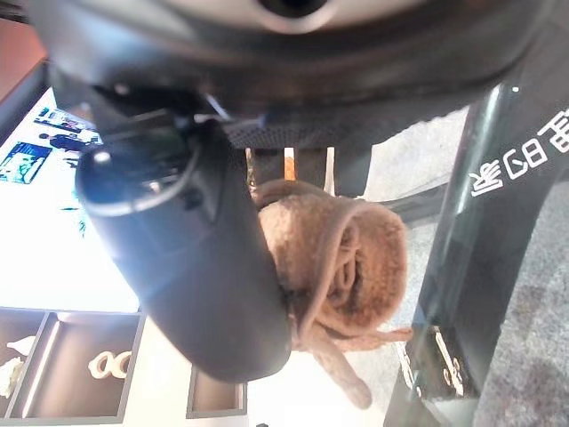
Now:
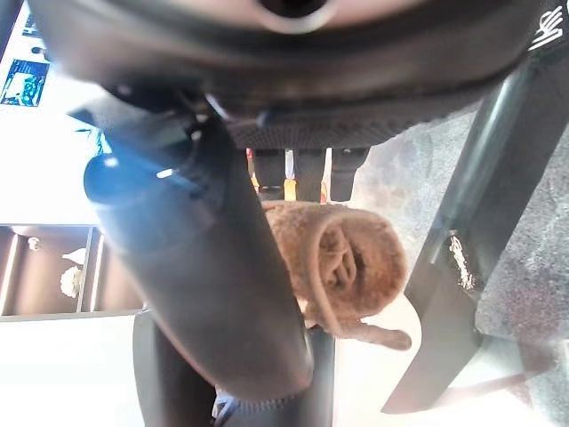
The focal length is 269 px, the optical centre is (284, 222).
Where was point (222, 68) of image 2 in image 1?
on the gripper
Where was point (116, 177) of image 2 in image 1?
moved
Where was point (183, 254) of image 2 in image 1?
moved
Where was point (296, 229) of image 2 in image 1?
moved
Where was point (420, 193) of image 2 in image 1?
hidden
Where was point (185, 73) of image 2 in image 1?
on the gripper
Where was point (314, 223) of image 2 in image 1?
moved
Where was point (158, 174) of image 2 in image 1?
moved
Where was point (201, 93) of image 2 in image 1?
on the gripper
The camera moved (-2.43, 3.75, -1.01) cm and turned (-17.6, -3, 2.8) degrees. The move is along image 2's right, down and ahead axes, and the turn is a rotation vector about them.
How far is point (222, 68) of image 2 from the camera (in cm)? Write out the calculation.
Match in image 1: it moves with the camera, so can't triangulate
Depth by eye ~ 4.9 cm
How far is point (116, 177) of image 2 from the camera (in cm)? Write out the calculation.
Match in image 1: it moved, so can't triangulate
Depth by eye ~ 5.4 cm
